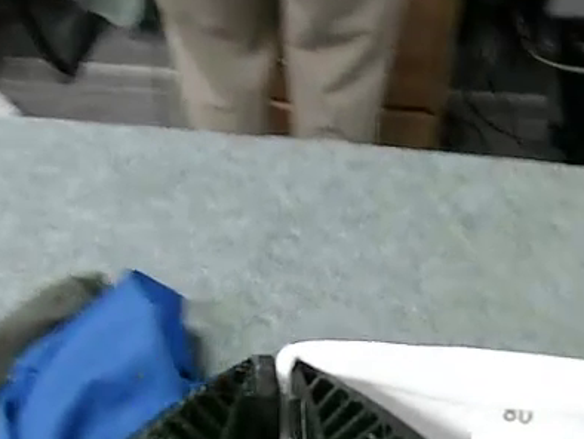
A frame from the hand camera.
<question>Distance of the blue shirt located at (88, 384) from the lens?</question>
<answer>It's 15.6 inches away.</answer>
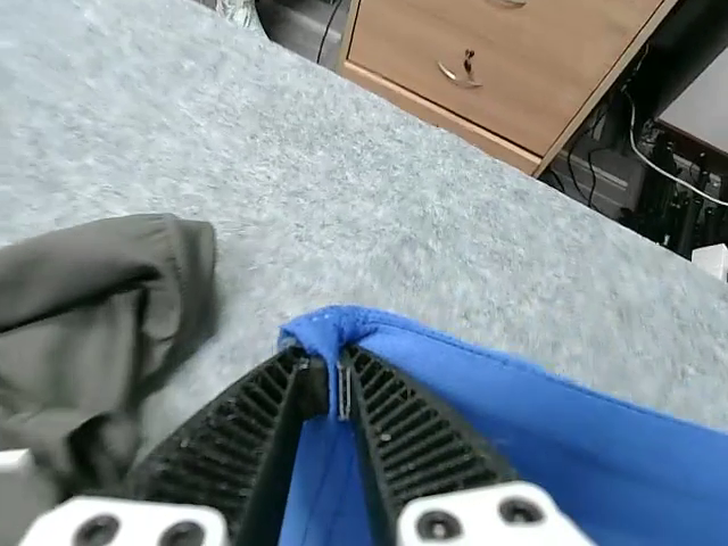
<question>Distance of the wooden drawer cabinet located at (499, 57) from the lens?</question>
<answer>It's 34.7 inches away.</answer>
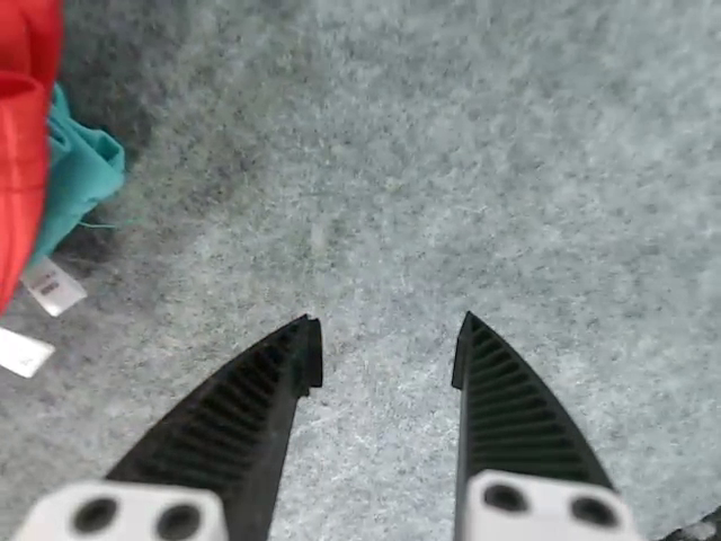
<question>Distance of the bench located at (507, 169) from the lens?</question>
<answer>It's 5.7 inches away.</answer>
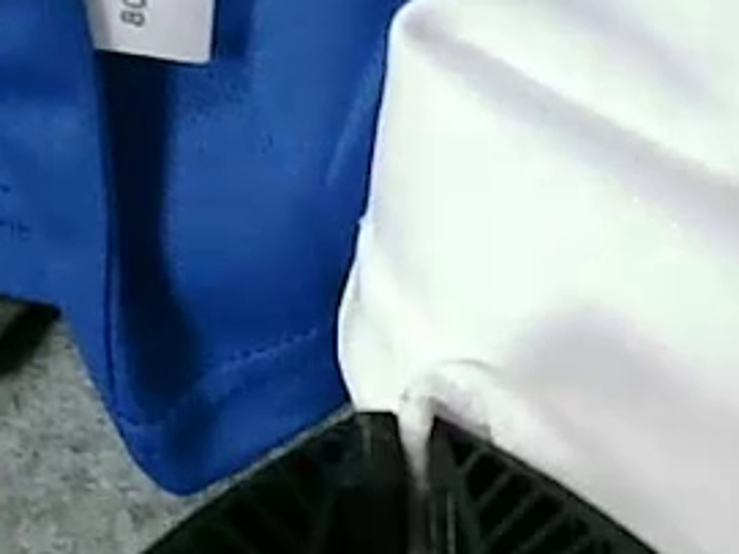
<question>Distance of the spot at pixel (20, 498) from the lens?</question>
<answer>It's 8.4 inches away.</answer>
